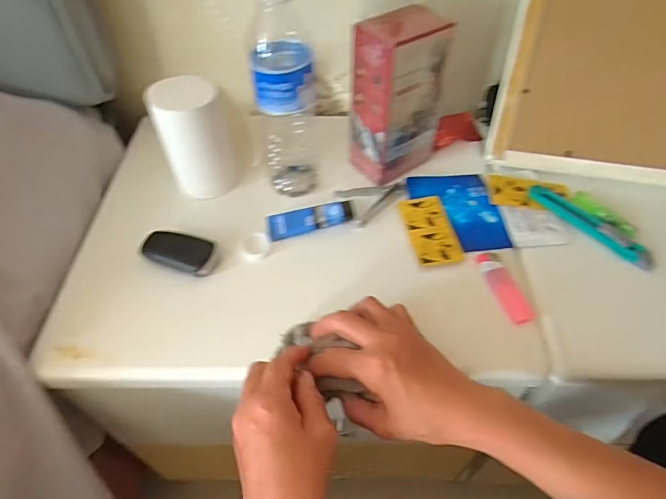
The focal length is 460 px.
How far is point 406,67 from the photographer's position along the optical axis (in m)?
0.45

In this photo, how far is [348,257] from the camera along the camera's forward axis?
0.49 m

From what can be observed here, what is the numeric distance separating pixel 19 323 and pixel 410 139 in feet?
1.46

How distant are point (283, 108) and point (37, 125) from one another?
295 millimetres

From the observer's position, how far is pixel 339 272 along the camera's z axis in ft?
1.55

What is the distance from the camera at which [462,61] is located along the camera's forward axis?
0.62 metres

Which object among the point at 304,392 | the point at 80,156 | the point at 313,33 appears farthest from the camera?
the point at 313,33

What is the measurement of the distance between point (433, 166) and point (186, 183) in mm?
300

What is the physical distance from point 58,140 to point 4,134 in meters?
0.05

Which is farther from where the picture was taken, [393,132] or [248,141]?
[248,141]

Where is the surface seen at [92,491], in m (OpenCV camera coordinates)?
(-0.239, 0.241, 0.456)

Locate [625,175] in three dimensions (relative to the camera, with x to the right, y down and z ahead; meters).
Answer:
(0.354, -0.090, 0.547)

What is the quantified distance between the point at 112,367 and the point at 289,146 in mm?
294

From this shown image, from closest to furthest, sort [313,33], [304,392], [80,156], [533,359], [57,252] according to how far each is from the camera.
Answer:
[304,392] → [533,359] → [57,252] → [80,156] → [313,33]

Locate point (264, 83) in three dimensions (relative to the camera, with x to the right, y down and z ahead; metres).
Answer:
(-0.065, -0.160, 0.445)

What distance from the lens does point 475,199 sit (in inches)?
21.08

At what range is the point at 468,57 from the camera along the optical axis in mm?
612

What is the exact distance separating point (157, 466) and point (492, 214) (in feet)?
1.97

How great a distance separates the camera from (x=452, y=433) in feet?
1.06

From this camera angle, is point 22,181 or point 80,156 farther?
point 80,156

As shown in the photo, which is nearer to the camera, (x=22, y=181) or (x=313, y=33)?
(x=22, y=181)

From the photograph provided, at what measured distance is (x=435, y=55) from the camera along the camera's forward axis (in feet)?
1.52

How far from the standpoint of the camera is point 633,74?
1.962 feet
